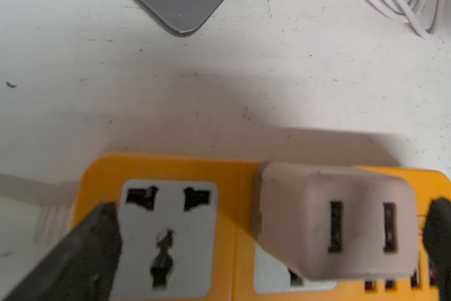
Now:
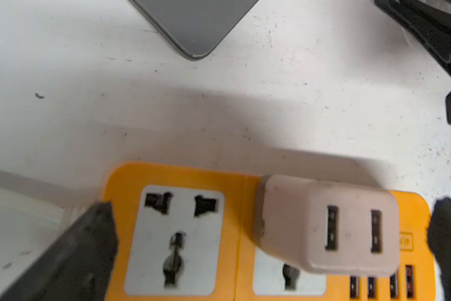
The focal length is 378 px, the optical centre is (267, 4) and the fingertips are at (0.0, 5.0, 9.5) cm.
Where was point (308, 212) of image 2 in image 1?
[307, 212]
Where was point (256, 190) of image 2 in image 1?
[253, 180]
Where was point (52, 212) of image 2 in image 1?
[28, 211]
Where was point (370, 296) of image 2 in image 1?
[388, 287]
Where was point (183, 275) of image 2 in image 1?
[173, 276]
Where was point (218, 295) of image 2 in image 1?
[214, 296]
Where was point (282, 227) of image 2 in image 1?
[279, 225]
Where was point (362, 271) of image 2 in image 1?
[373, 274]
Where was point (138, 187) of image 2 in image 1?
[118, 182]
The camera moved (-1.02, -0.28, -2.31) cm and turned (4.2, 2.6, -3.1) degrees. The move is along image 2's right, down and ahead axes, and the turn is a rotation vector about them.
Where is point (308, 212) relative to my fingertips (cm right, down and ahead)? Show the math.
In image 1: (307, 212)
Lens distortion: small
Without the rotation = (307, 212) rotated by (-4.2, -2.6, 3.1) degrees = (279, 250)
Disparity in y = 250 - 212 = 38 px
Pixels from centre = 250 - 4 = 246 px
Depth = (focal length · move down - pixels from centre · move ahead) / disparity = (378 · (-0.28) - 246 · (-2.31)) / 38 = (-105.84 - (-568.26)) / 38 = 462.42 / 38 = 12.2 cm
Right of the camera ≈ 1.3 cm
Down from the camera ≈ 6.3 cm
From the fingertips = (right, down, depth) - fingertips = (1.3, 6.3, 12.2) - (0.0, 5.0, 9.5) = (1.3, 1.3, 2.7) cm
Between the fingers? no
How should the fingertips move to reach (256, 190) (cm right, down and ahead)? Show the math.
In image 1: (253, 180)
Lens distortion: small
Without the rotation = (253, 180) rotated by (-4.2, -2.6, 3.1) degrees = (224, 214)
Disparity in x = 224 - 256 = -32 px
Pixels from centre = 224 - 267 = -43 px
Depth = (focal length · move right - pixels from centre · move ahead) / disparity = (378 · (-1.02) - (-43) · (-2.31)) / (-32) = (-385.56 - 99.33) / (-32) = -484.89 / (-32) = 15.2 cm
Right of the camera ≈ -0.4 cm
Down from the camera ≈ 7.0 cm
From the fingertips = (right, down, depth) - fingertips = (-0.4, 7.0, 15.2) - (0.0, 5.0, 9.5) = (-0.4, 2.0, 5.7) cm
Between the fingers? no
